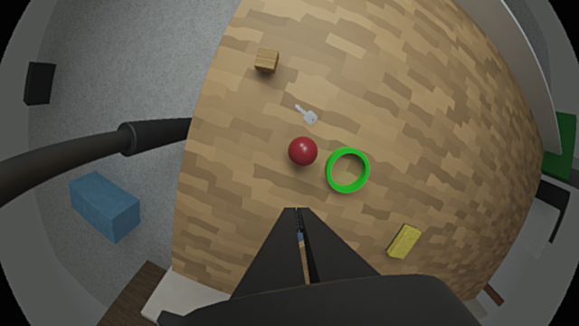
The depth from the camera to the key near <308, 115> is 0.364 meters.
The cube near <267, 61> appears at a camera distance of 0.306 meters.
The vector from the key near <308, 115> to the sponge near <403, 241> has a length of 0.406 meters.
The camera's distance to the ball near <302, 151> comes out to 0.327 meters.
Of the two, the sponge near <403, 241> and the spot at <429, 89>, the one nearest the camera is the spot at <429, 89>.
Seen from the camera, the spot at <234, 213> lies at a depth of 0.415 meters.
